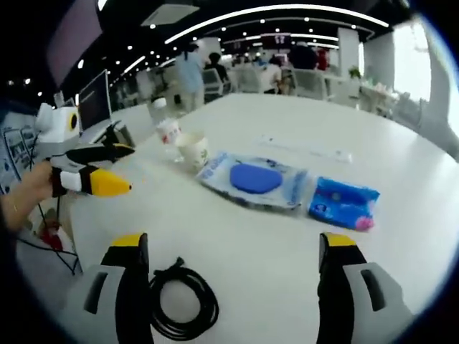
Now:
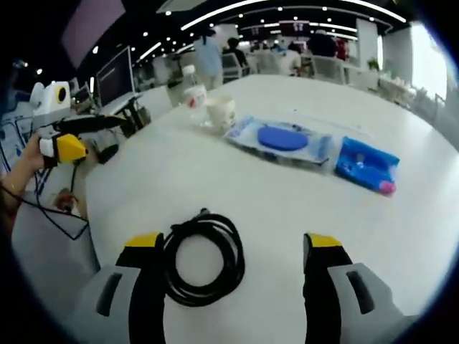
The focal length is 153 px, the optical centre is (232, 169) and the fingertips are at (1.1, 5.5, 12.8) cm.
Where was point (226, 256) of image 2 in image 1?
[202, 299]
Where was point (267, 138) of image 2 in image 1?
[239, 180]
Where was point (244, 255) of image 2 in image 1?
[218, 304]
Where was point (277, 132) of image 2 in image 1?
[251, 170]
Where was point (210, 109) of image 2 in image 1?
[181, 149]
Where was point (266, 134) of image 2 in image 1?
[238, 174]
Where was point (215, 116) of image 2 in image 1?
[187, 155]
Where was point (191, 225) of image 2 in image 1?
[169, 272]
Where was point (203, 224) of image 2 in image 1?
[179, 273]
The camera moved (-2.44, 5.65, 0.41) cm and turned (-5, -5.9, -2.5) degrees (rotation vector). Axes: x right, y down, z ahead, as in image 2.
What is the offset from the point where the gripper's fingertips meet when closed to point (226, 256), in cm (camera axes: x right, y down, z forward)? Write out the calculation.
Same point in image 1: (202, 299)
Lens distortion: too large to triangulate
Depth by eye: about 15.2 cm
Right of the camera: about -0.7 cm
Down from the camera: about 9.8 cm
From the fingertips = (right, down, depth) - fingertips = (-0.7, 9.8, 15.2) - (1.1, 5.5, 12.8) = (-1.8, 4.3, 2.4) cm
Between the fingers? no
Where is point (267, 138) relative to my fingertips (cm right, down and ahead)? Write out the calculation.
Same point in image 1: (239, 180)
Lens distortion: small
Corrected for the turn = (239, 180) rotated by (5, 5.9, 2.5) degrees = (255, 167)
Shift in y = 167 - 138 = 29 px
Pixels from centre = 167 - 169 = -2 px
Depth = (focal length * move down - pixels from centre * move ahead) / shift = (153 * 5.65 - (-2) * 0.41) / 29 = (864.45 - (-0.82)) / 29 = 865.27 / 29 = 29.8 cm
Right of the camera: about 7.1 cm
Down from the camera: about -6.2 cm
From the fingertips = (right, down, depth) - fingertips = (7.1, -6.2, 29.8) - (1.1, 5.5, 12.8) = (6.0, -11.7, 17.0) cm
Between the fingers? no
